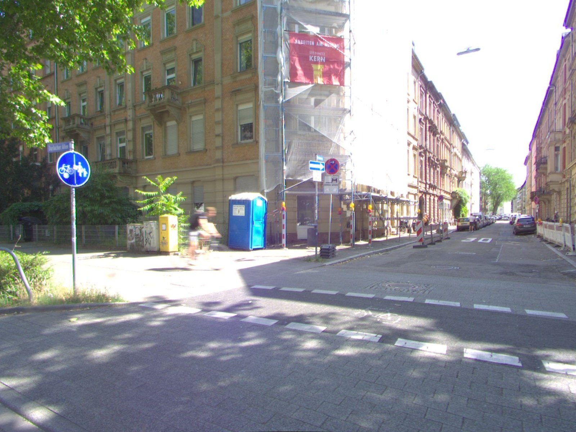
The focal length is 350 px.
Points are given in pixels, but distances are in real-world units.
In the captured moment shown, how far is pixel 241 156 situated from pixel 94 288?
12.5 meters

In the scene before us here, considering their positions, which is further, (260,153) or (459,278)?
(260,153)

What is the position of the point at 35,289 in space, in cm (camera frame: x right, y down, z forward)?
(-457, 127, 638)

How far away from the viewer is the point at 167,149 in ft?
72.8

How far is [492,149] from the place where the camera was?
119ft

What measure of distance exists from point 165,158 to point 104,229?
21.8 feet

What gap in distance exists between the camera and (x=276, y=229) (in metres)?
17.3

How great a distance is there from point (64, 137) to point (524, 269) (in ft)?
103

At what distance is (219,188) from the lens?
19369 millimetres

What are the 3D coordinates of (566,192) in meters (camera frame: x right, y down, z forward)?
(24.58, -1.97, 31.23)

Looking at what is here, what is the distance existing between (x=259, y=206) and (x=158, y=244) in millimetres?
4166

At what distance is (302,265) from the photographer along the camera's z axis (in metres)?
10.7

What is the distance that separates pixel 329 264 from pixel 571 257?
8.83 m

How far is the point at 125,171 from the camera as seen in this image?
901 inches

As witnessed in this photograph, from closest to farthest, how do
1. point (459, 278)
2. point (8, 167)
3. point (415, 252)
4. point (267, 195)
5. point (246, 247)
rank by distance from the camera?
point (459, 278) → point (246, 247) → point (415, 252) → point (267, 195) → point (8, 167)

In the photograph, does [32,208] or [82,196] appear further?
[32,208]

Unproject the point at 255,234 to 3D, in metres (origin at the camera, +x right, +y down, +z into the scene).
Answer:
(-1.33, 0.72, 14.33)

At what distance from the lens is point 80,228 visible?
737 inches

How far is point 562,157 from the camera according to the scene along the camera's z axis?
32.4 meters

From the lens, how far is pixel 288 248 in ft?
51.2

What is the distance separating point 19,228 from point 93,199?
896cm

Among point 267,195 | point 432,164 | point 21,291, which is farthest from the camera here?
point 432,164

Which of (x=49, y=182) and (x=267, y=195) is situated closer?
(x=267, y=195)
